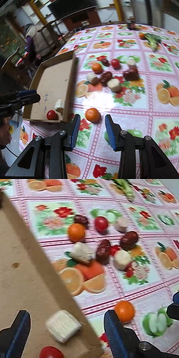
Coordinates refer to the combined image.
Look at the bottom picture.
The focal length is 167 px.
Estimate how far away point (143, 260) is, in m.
0.321
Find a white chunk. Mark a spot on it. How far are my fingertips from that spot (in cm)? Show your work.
Where the fingertips would meet: at (66, 314), depth ≈ 13.1 cm
White chunk: at (63, 330), depth ≈ 18.2 cm
Forward = object depth - fingertip depth = 18.2 - 13.1 = 5.1 cm
Right of the fingertips ≈ -0.4 cm
Down from the fingertips ≈ 3.3 cm
Distance = sqrt(forward^2 + right^2 + down^2) = sqrt(5.1^2 + (-0.4)^2 + 3.3^2) = 6.1 cm
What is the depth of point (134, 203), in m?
0.432
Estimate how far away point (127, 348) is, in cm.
7.8
